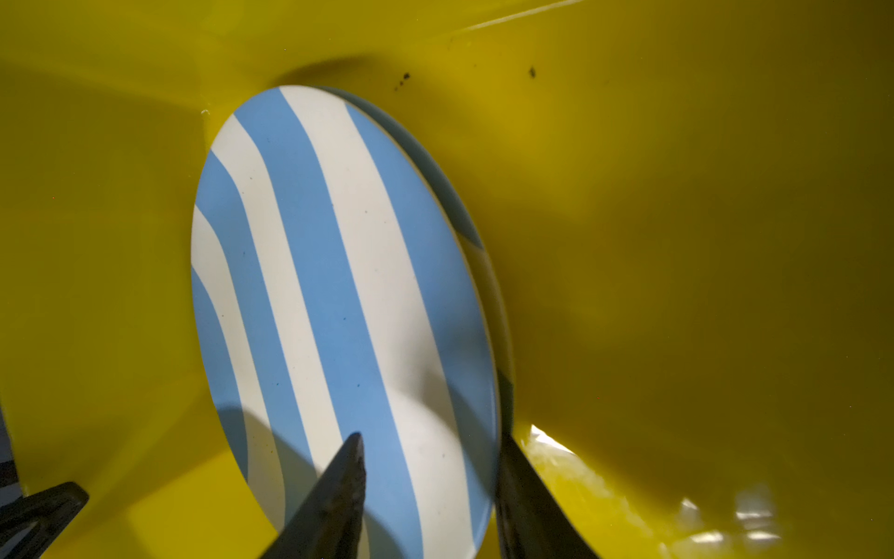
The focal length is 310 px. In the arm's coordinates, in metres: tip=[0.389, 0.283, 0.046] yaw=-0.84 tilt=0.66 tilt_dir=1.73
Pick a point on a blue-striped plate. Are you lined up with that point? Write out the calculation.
Blue-striped plate: at (340, 319)
Going straight down, the gripper lands at: (438, 440)
Offset right in the picture ≈ -0.048 m
Offset up in the picture ≈ 0.029 m
Picture right, in the arm's axes = (cos(yaw), sin(yaw)) = (cos(-0.84), sin(-0.84)) = (0.667, -0.745)
Picture up, in the arm's axes = (-sin(yaw), cos(yaw)) = (0.745, 0.667)
Move = offset right × picture right + offset up × picture up = -0.048 × (0.667, -0.745) + 0.029 × (0.745, 0.667) = (-0.010, 0.055) m
Target = tip + move = (0.389, 0.283) + (-0.010, 0.055) = (0.379, 0.338) m
Length of the move = √((-0.010)² + 0.055²) = 0.056 m
Lined up (within 0.02 m)? 0.056 ≥ 0.02, so no
